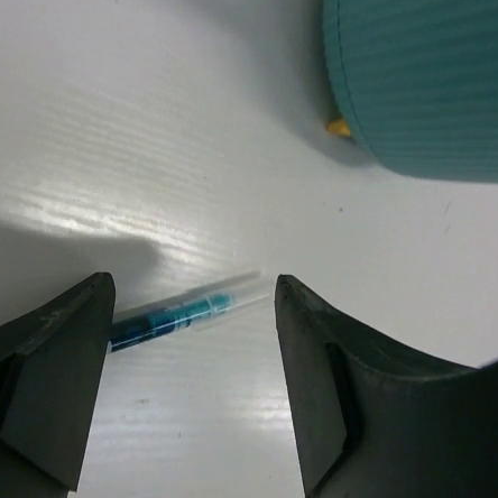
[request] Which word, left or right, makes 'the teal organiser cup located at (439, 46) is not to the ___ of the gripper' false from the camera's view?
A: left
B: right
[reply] B
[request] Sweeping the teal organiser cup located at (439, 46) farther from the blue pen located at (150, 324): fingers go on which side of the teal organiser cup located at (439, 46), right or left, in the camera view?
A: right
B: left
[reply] B
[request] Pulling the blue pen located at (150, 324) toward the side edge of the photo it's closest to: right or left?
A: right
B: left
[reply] B
